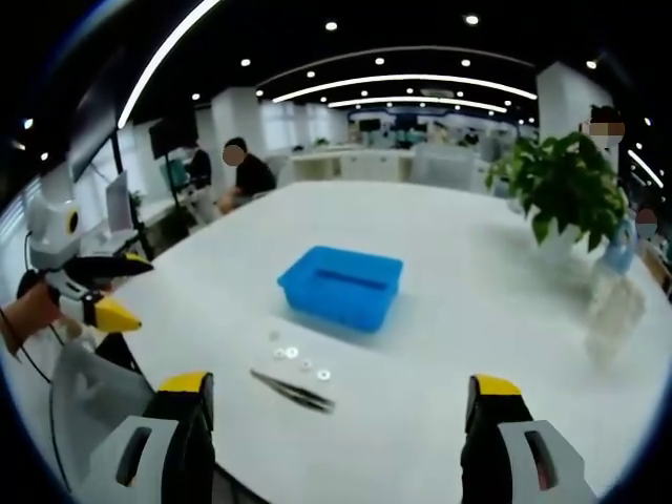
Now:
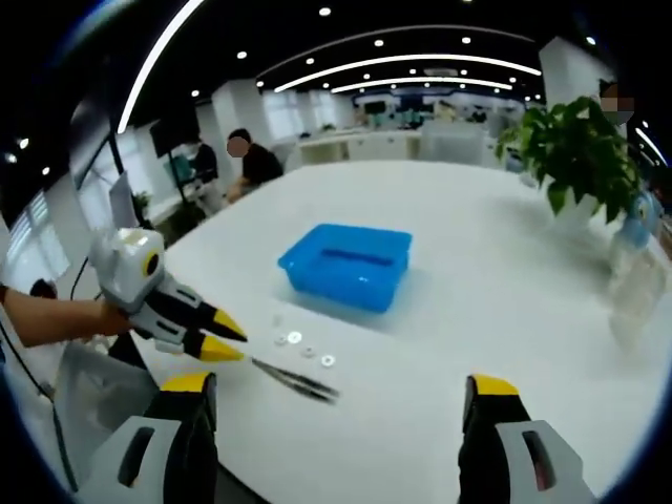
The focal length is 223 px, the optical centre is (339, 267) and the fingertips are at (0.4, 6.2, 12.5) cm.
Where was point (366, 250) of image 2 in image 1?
[360, 274]
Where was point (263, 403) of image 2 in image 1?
[261, 411]
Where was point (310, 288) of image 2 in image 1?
[306, 307]
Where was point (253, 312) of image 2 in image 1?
[251, 327]
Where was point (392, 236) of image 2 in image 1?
[384, 262]
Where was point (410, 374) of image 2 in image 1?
[399, 387]
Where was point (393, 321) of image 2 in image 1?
[384, 340]
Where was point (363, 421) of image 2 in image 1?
[357, 428]
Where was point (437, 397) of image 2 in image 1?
[427, 409]
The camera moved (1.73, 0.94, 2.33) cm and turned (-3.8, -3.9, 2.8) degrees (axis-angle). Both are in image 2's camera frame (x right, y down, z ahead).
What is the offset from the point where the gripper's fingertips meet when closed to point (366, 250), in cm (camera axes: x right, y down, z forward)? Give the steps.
Same point in image 1: (360, 274)
Lens distortion: small
Corrected for the turn = (360, 274) rotated by (3.8, 3.9, -2.8) degrees = (375, 258)
Shift in x = 375 - 366 = 9 px, too small to triangulate
Estimated depth ~ 36.4 cm
Right of the camera = (x - centre x) * depth / focal length = (366 - 339) * 36.4 / 223 = 4.4 cm
Down from the camera = (y - centre y) * depth / focal length = (250 - 267) * 36.4 / 223 = -2.8 cm
From the fingertips = (right, down, depth) - fingertips = (4.4, -2.8, 36.4) - (0.4, 6.2, 12.5) = (4.0, -9.0, 23.9) cm
Would closing now pinch that exact spot? no
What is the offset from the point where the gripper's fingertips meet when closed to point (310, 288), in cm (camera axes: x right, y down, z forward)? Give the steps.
Same point in image 1: (306, 307)
Lens distortion: small
Corrected for the turn = (306, 307) rotated by (3.8, 3.9, -2.8) degrees = (323, 293)
Shift in x = 323 - 310 = 13 px
Pixels from centre = 323 - 339 = -16 px
Depth = (focal length * move right - pixels from centre * move ahead) / shift = (223 * 1.73 - (-16) * 2.33) / 13 = (385.79 - (-37.28)) / 13 = 423.07 / 13 = 32.5 cm
Right of the camera = (x - centre x) * depth / focal length = (310 - 339) * 32.5 / 223 = -4.2 cm
Down from the camera = (y - centre y) * depth / focal length = (288 - 267) * 32.5 / 223 = 3.1 cm
From the fingertips = (right, down, depth) - fingertips = (-4.2, 3.1, 32.5) - (0.4, 6.2, 12.5) = (-4.6, -3.1, 20.0) cm
Would closing now pinch that exact spot? no
